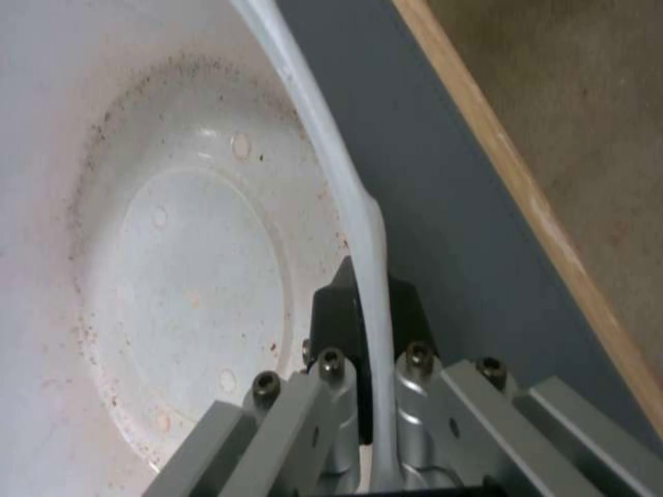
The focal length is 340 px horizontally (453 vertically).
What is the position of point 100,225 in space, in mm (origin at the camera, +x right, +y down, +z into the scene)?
(-137, -11, 201)

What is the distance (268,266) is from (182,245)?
53 millimetres

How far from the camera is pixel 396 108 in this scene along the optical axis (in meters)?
0.18

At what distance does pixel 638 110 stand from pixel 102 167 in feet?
3.06

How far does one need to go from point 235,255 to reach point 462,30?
81.9cm

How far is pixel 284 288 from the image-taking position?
18.6cm

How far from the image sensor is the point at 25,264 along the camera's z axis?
0.19m

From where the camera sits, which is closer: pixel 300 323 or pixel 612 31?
pixel 300 323

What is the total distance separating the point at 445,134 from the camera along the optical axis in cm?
17.5

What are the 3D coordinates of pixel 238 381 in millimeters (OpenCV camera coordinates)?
(-52, 57, 194)

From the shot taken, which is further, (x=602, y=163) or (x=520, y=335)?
(x=602, y=163)

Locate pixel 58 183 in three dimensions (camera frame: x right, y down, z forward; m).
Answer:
(-0.153, -0.028, 0.190)

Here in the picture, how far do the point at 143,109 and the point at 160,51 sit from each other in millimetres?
28

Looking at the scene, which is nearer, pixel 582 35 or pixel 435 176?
pixel 435 176

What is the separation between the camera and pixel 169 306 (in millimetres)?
201

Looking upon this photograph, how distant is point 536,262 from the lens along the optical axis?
17.1cm

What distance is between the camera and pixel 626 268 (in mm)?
754

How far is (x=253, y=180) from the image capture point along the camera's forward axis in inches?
7.23

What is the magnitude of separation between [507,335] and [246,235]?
5.82 inches

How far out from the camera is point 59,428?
19.8cm

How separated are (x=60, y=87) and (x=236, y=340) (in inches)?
5.26
